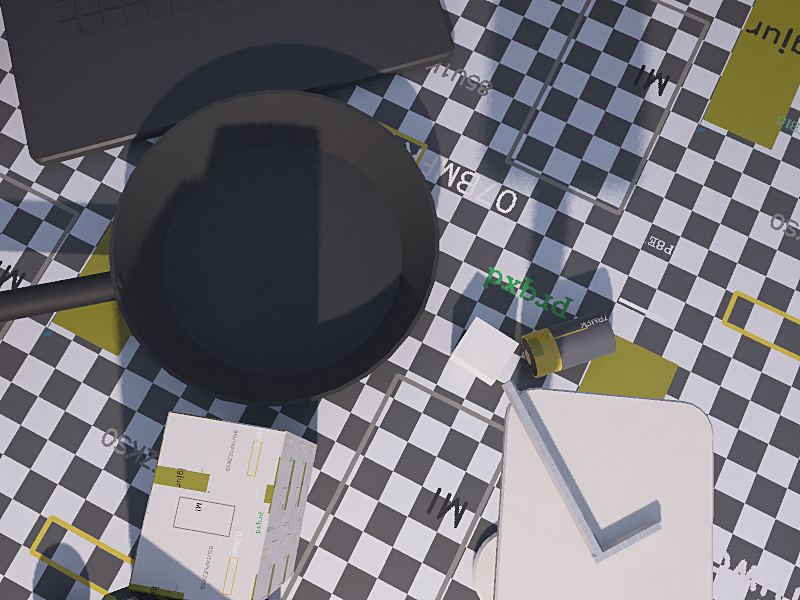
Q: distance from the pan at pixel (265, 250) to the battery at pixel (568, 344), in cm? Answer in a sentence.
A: The real-world distance between the pan at pixel (265, 250) and the battery at pixel (568, 344) is approximately 24.1 cm.
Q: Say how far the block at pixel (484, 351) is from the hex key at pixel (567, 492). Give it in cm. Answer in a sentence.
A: The block at pixel (484, 351) and the hex key at pixel (567, 492) are 24.9 cm apart.
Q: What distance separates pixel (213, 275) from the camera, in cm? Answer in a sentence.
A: As far as I can tell, pixel (213, 275) is 61.5 cm from the camera.
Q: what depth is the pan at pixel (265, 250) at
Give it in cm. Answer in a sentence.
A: Seen from the camera, the pan at pixel (265, 250) lies at a depth of 62.0 cm.
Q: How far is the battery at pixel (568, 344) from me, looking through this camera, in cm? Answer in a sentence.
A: From the viewpoint of this photo, the battery at pixel (568, 344) is 57.4 cm away.
